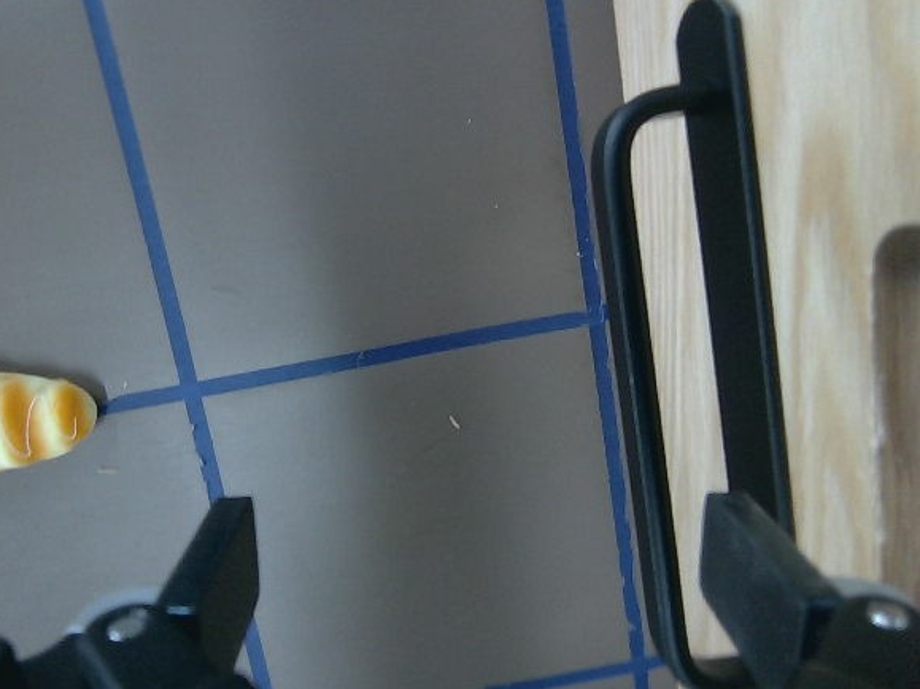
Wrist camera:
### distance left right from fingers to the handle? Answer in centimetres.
6.9 centimeters to the right

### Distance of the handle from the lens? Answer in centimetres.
21.2 centimeters

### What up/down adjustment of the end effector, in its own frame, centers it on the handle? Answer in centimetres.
9.3 centimeters up

